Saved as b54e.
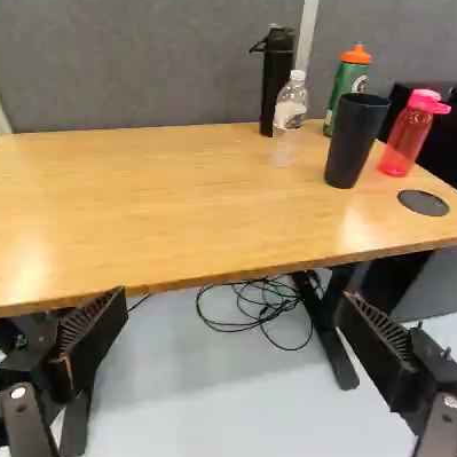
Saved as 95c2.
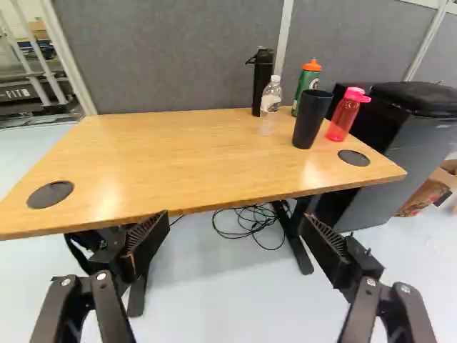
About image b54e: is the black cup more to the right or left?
right

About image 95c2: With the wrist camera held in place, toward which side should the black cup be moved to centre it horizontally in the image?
left

